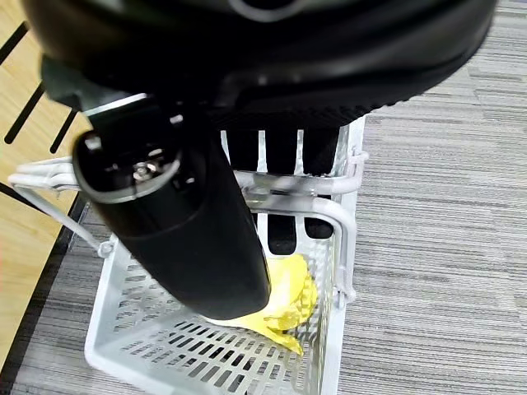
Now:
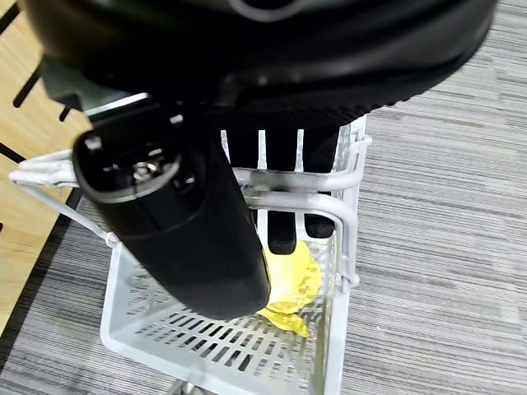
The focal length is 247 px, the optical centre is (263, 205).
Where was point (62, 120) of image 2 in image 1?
[53, 152]
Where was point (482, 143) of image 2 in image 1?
[461, 138]
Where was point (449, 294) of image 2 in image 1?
[443, 287]
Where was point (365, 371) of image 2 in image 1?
[367, 373]
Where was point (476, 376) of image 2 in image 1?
[478, 367]
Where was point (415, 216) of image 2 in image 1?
[403, 214]
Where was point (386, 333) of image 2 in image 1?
[385, 333]
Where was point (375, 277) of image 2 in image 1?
[369, 278]
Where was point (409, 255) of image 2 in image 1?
[401, 253]
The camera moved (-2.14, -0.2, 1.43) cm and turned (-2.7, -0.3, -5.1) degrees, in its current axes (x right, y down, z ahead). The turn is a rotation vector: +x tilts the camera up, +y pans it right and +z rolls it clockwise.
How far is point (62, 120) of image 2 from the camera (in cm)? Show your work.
Same point in image 1: (53, 152)
Lens distortion: small
Without the rotation = (53, 152) rotated by (2.7, 0.3, 5.1) degrees = (59, 121)
Parallax in x = 59 − 62 = -3 px, too small to triangulate
Depth ≈ 56.3 cm
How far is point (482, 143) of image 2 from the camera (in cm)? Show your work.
Same point in image 1: (461, 138)
Lens distortion: small
Without the rotation = (461, 138) rotated by (2.7, 0.3, 5.1) degrees = (471, 143)
Parallax in x = 471 − 482 = -11 px
Pixels from centre = 471 − 263 = 208 px
Depth = (focal length × move right − pixels from centre × move ahead) / parallax = (247 × (-2.14) − 208 × 1.43) / (-11) = (-528.58 − 297.44) / (-11) = -826.02 / (-11) = 75.1 cm
